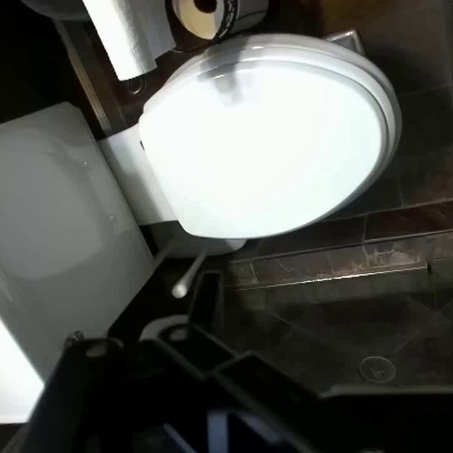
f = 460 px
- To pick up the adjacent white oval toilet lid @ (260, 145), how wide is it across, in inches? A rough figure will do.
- Around 18 in, I'd say.
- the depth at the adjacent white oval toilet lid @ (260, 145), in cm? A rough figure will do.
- 83 cm or so.
